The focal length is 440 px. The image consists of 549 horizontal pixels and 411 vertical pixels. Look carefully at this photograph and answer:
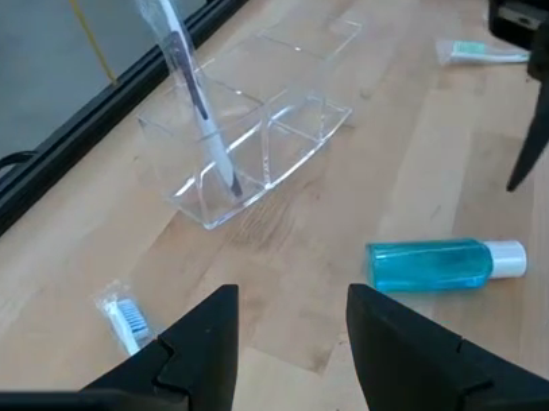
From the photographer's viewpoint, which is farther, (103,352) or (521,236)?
(521,236)

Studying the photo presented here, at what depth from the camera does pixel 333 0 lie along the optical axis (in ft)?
1.82

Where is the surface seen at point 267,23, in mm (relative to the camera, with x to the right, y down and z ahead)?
(-9, -214, 523)

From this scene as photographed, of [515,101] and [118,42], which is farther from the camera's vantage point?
[118,42]

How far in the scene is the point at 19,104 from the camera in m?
1.96

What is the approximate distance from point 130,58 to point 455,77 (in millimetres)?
2069

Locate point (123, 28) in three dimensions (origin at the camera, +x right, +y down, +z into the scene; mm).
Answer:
(-844, -982, 2415)

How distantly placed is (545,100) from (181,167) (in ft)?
0.82

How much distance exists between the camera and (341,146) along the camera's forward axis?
0.37 meters

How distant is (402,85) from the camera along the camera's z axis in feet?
1.39

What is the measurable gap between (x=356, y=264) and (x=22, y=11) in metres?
3.13

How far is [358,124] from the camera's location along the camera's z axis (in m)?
0.39

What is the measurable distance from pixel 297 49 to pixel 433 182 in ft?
0.76

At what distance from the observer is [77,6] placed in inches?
100.86

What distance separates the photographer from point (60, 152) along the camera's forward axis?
351 millimetres

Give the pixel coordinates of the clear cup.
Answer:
(254, 152)

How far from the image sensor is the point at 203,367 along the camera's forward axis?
2.54 inches

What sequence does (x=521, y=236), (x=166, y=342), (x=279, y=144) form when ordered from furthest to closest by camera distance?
(x=279, y=144)
(x=521, y=236)
(x=166, y=342)
